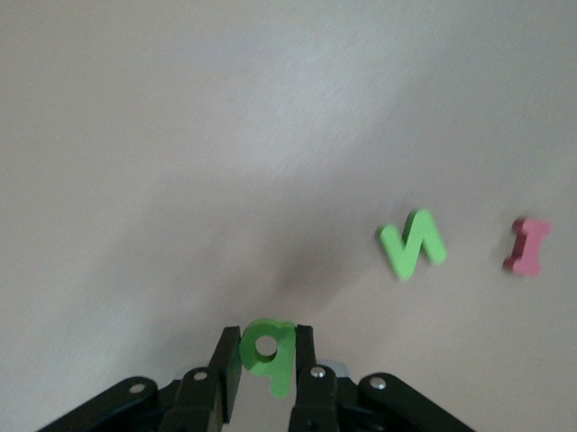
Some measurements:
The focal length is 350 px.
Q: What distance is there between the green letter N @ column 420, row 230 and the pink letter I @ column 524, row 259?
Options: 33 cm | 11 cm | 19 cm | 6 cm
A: 6 cm
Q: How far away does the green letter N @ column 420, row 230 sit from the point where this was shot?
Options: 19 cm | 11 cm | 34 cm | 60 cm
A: 19 cm
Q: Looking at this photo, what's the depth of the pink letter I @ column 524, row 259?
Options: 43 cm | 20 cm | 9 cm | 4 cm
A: 20 cm
